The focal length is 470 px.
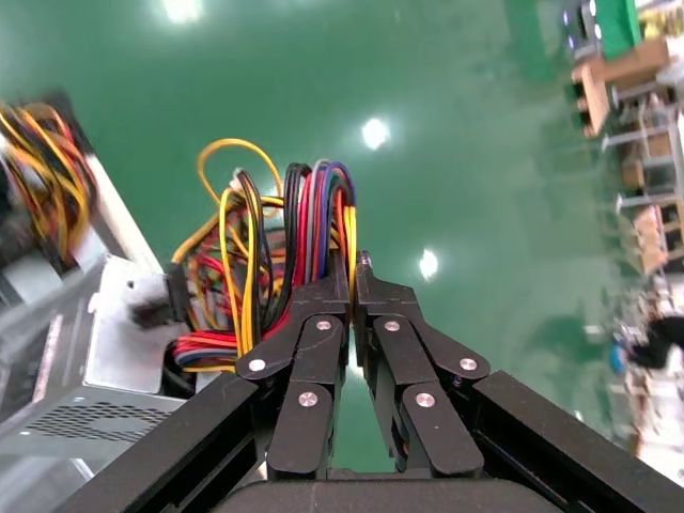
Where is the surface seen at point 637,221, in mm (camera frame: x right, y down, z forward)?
(3348, -394, 5445)

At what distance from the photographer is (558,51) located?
4.684m

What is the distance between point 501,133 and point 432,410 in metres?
3.811

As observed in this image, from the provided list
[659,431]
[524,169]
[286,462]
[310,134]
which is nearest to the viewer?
[286,462]

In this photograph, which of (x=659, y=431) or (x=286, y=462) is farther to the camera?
(x=659, y=431)

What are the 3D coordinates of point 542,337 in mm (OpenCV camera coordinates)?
(1592, 645, 3787)

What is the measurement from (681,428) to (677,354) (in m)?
0.692

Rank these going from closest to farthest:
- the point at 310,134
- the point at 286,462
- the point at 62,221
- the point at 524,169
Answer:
the point at 286,462 < the point at 62,221 < the point at 310,134 < the point at 524,169

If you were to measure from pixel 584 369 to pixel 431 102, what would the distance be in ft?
9.753

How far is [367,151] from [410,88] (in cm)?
62.1

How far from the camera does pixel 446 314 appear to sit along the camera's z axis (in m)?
2.830

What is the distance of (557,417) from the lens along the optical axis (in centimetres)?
8.8

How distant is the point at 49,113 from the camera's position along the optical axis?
1.204ft

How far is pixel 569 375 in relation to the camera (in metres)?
4.131

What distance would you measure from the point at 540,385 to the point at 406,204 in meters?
2.048

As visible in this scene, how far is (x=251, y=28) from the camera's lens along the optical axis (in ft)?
6.278

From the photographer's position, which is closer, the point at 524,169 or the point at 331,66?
the point at 331,66

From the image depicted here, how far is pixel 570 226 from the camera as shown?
173.65 inches

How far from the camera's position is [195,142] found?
1.681 meters

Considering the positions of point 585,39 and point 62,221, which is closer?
point 62,221

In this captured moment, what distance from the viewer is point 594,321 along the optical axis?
15.520 feet

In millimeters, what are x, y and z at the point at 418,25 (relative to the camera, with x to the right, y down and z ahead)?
(460, -1406, 2863)

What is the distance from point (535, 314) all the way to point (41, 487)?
3.746 metres
